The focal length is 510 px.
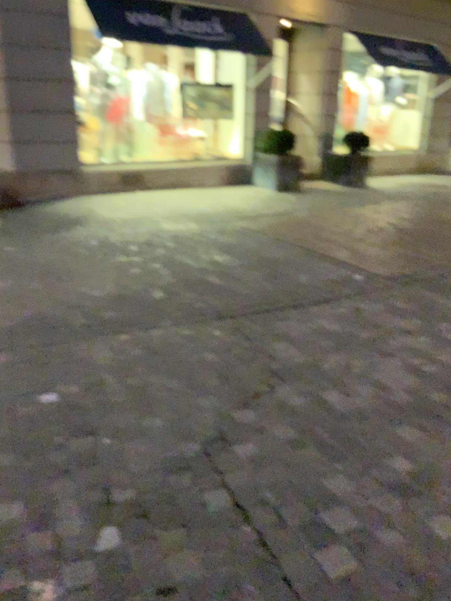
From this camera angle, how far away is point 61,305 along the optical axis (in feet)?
11.4

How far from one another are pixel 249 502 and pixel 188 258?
10.1ft

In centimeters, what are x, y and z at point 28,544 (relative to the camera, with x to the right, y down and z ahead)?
(-61, 78, 159)

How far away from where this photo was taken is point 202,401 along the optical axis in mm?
2400

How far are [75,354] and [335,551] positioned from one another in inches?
69.7

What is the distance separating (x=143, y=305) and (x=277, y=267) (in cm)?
144

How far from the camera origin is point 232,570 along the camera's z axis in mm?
1515

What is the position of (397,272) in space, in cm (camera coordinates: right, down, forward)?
(153, -19, 451)

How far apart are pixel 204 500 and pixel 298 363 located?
1180 mm

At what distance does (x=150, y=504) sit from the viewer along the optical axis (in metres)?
1.76

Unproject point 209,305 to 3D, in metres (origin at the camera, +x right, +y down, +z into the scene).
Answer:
(-0.11, 0.08, 3.61)

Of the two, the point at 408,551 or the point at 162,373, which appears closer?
the point at 408,551

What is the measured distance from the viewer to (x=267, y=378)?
104 inches

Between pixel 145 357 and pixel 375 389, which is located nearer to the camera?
pixel 375 389

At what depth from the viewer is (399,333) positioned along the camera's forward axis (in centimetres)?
325

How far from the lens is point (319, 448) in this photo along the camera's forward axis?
208 cm

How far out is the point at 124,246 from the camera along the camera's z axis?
4906 mm

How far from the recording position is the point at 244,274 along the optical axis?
429cm

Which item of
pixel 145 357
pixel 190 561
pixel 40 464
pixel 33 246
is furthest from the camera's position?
pixel 33 246

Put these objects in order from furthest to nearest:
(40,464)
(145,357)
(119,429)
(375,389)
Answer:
(145,357) → (375,389) → (119,429) → (40,464)

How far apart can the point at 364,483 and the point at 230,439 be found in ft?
1.84

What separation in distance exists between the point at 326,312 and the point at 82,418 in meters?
1.93
